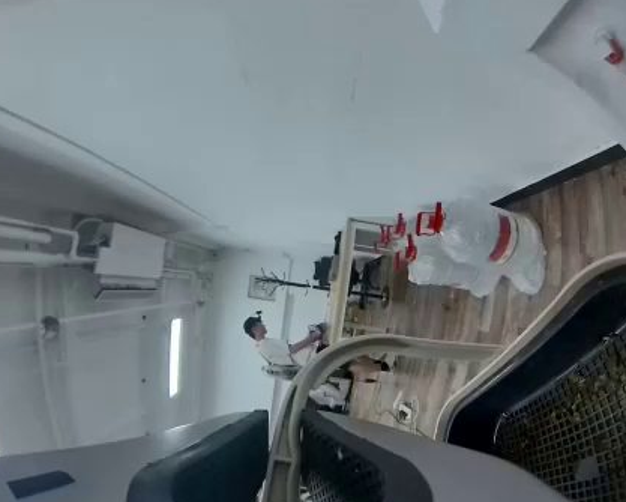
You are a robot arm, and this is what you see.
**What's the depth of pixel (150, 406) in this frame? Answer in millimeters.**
2520

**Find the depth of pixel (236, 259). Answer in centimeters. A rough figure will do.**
390

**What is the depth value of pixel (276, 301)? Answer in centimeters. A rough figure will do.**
375

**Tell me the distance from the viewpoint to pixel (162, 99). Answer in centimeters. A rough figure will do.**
61

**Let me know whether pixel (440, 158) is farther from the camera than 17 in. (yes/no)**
Yes

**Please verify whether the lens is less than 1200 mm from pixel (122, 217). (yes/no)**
No

